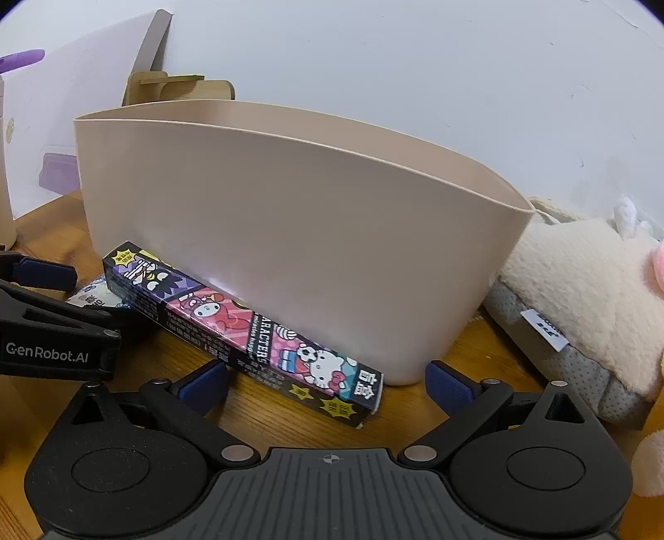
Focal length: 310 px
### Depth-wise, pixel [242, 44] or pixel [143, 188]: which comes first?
Pixel [143, 188]

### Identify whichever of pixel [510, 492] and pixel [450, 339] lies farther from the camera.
Pixel [450, 339]

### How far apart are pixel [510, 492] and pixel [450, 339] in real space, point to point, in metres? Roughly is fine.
Roughly 0.11 m

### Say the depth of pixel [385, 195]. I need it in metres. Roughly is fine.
Roughly 0.10 m

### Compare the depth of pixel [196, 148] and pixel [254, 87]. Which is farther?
Pixel [254, 87]

